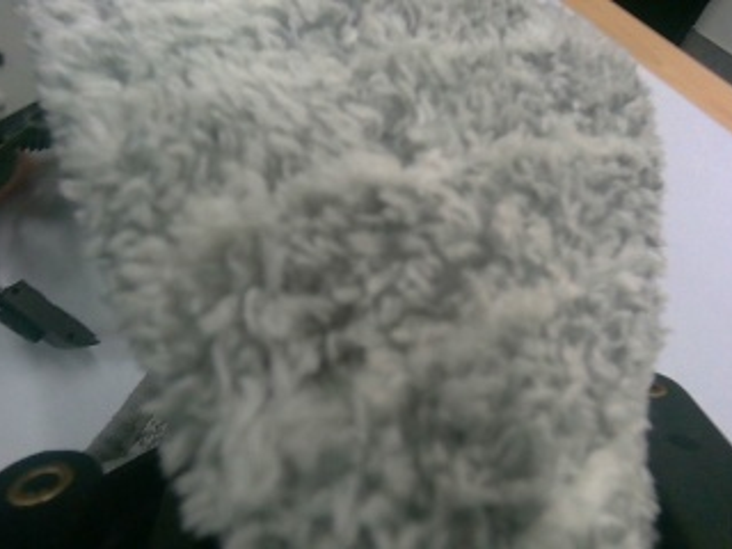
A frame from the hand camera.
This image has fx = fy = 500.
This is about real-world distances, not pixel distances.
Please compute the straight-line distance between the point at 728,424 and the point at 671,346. The real-world distance between the point at 728,424 and the point at 671,346 is approximately 1.7 in.
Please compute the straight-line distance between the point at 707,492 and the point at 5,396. The real-world distance between the point at 707,492 and the point at 5,396 is approximately 9.6 in.
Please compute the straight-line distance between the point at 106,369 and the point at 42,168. The real-world distance between the point at 106,369 and the point at 42,168 is approximately 5.4 in.
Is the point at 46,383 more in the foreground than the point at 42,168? yes
